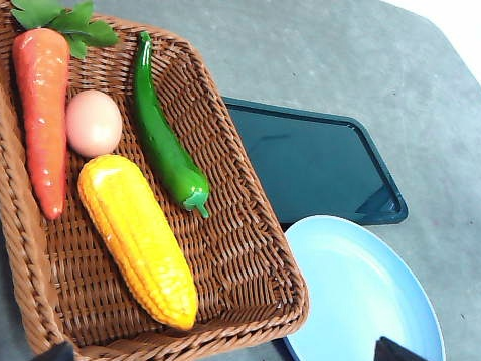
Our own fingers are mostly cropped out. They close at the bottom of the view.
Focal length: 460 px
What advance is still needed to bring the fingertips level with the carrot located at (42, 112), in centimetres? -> 23.0 cm from the fingertips.
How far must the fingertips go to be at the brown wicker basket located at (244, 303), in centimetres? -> The brown wicker basket located at (244, 303) is 23.6 cm away.
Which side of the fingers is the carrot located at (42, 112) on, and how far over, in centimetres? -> 13.0 cm to the left.
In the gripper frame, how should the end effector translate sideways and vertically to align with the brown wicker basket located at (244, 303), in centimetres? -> To center the brown wicker basket located at (244, 303) on the tool axis, the gripper moves 1.3 cm to the right and 10.0 cm down.
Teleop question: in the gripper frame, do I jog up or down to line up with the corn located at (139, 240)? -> In gripper coordinates, the vertical direction toward the corn located at (139, 240) is down.
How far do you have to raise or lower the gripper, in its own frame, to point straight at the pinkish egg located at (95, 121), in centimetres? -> In the end effector's frame, the vertical correction needed to align with the pinkish egg located at (95, 121) is 3.6 cm up.
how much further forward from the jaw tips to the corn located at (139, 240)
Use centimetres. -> About 17.9 cm along the axis.
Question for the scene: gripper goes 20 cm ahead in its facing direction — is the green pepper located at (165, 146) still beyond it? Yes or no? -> Yes.
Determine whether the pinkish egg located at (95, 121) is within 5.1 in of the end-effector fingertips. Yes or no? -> No.
